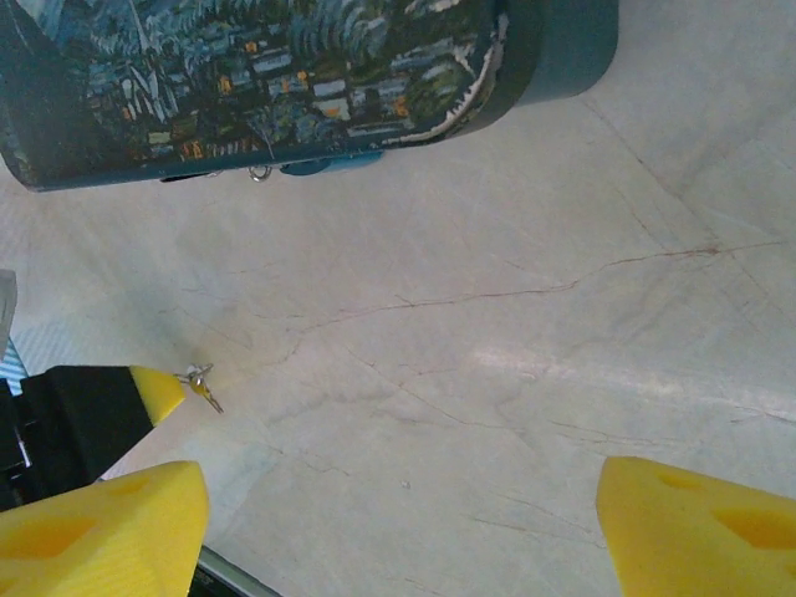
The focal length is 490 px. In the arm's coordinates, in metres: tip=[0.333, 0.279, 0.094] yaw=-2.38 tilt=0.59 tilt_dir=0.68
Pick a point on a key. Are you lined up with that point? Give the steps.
Key: pixel (203, 384)
Where the gripper would land: (542, 323)
Offset right in the image ≈ -0.205 m
Offset up in the image ≈ -0.099 m
Image right, in the arm's axes = (cos(yaw), sin(yaw)) = (cos(-2.38), sin(-2.38)) = (-0.724, -0.690)
Image up, in the arm's axes = (-sin(yaw), cos(yaw)) = (0.690, -0.724)
Move = offset right × image right + offset up × image up = -0.205 × (-0.724, -0.690) + (-0.099) × (0.690, -0.724) = (0.080, 0.213) m
New position = tip + move = (0.333, 0.279) + (0.080, 0.213) = (0.413, 0.492) m
Distance to move = √(0.080² + 0.213²) = 0.228 m
Lined up (within 0.02 m)? 0.228 ≥ 0.02, so no
